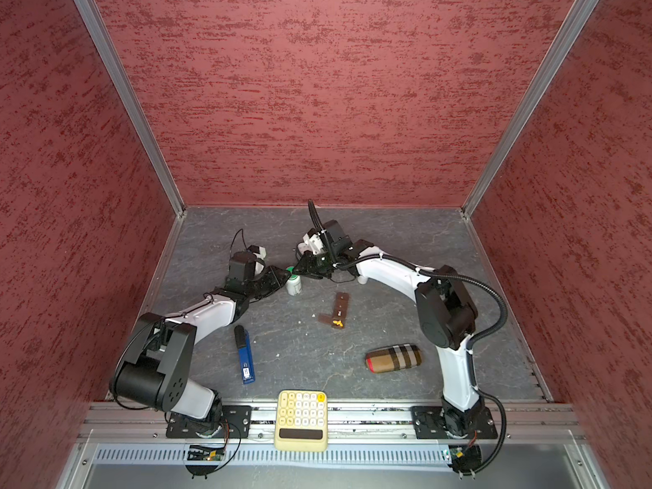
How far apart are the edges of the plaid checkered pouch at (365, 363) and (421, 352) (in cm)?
16.3
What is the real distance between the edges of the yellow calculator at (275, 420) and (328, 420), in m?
0.13
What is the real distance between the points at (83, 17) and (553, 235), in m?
1.34
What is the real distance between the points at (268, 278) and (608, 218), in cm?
81.9
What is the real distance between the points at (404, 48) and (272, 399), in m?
1.00
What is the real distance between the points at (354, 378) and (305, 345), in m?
0.16
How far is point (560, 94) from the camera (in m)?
0.81
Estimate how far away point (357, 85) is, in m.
0.88
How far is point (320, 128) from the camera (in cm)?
98.8
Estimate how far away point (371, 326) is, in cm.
92.6
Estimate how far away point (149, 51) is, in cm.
82.4
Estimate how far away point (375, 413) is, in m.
0.78
